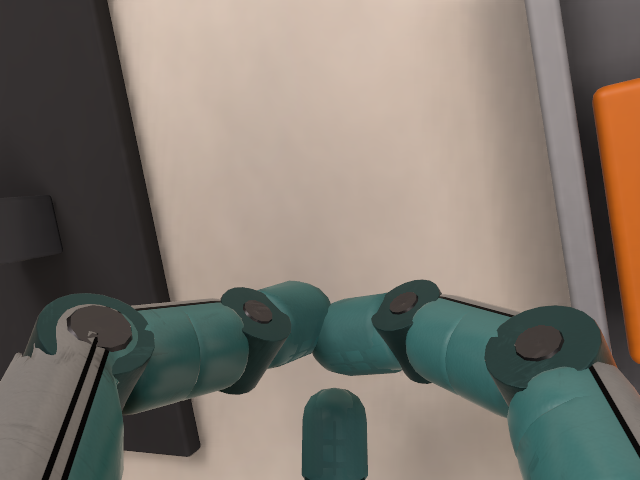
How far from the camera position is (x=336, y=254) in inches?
7.67

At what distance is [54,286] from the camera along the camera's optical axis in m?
0.262

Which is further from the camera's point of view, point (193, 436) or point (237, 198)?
point (193, 436)

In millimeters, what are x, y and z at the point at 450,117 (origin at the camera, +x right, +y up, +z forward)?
(43, 41, 168)

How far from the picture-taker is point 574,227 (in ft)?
0.433

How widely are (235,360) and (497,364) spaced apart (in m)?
0.049

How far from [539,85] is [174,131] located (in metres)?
0.152

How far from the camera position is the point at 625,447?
0.198 ft

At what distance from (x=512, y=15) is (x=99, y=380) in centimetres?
15.2

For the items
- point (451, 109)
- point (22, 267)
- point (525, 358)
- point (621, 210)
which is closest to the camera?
point (525, 358)

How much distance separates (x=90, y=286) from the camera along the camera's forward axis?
24.9cm

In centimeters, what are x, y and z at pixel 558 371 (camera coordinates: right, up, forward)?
(3.5, -1.9, 7.4)

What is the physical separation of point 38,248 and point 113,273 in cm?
3.9

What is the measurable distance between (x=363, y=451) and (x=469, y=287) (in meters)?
0.067

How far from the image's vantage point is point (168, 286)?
238 millimetres

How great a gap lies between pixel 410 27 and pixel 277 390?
0.502 ft

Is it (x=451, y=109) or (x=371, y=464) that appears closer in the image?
(x=451, y=109)

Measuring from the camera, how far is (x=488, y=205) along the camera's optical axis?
16.6cm

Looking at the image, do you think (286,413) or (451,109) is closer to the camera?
(451,109)

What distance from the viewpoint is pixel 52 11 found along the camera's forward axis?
0.762ft

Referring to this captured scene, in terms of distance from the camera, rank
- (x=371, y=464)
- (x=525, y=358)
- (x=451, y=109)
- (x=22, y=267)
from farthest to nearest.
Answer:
(x=22, y=267), (x=371, y=464), (x=451, y=109), (x=525, y=358)

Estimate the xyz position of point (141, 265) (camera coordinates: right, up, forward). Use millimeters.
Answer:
(-82, -12, 230)

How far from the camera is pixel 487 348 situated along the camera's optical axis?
86mm
